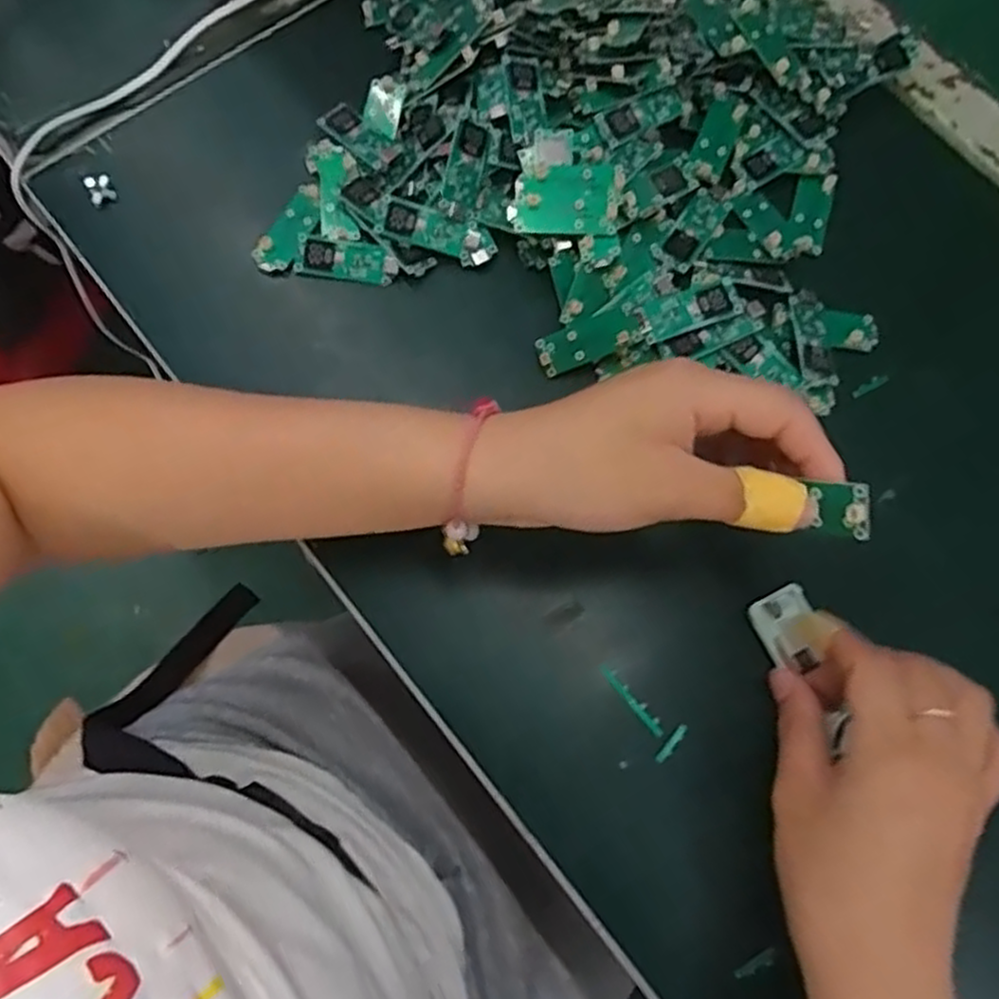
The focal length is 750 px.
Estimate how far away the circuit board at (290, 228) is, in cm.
38.0
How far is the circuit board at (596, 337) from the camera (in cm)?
35.5
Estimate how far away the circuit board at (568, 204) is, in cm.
36.0
